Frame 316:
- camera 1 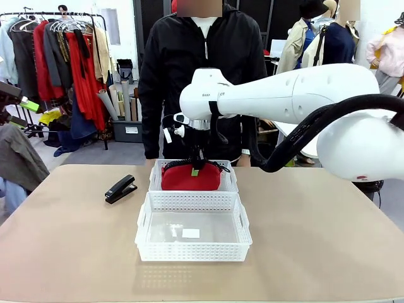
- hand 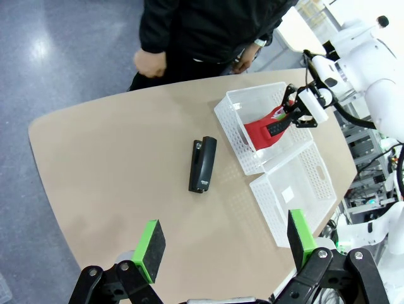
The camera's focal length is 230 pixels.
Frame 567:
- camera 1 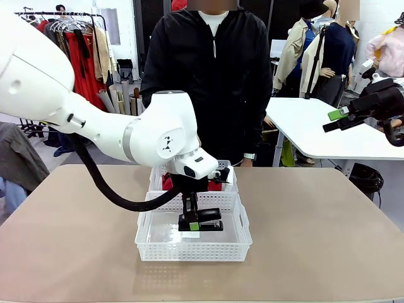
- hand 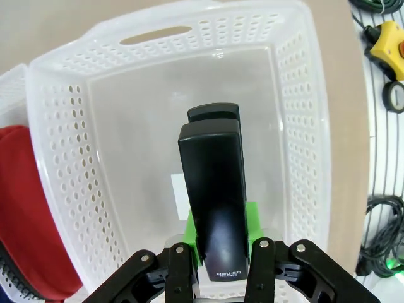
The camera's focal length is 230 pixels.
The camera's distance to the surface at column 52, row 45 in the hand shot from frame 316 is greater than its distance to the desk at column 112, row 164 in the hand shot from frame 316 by 84 cm.
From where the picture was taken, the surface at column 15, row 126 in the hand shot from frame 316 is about 101 cm away.
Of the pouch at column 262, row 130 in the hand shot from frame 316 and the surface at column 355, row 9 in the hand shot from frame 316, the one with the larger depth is the surface at column 355, row 9 in the hand shot from frame 316.
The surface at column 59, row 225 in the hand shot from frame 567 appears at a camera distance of 16 cm.
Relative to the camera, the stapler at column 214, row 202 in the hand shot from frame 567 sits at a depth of 11 cm.
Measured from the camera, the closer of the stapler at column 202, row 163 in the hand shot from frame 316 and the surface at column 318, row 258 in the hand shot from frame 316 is the surface at column 318, row 258 in the hand shot from frame 316.
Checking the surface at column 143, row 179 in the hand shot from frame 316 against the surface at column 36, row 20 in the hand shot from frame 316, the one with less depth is the surface at column 143, row 179 in the hand shot from frame 316.
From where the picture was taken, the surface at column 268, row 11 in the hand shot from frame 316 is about 54 cm away.
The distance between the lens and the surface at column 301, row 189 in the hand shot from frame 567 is 18 cm.
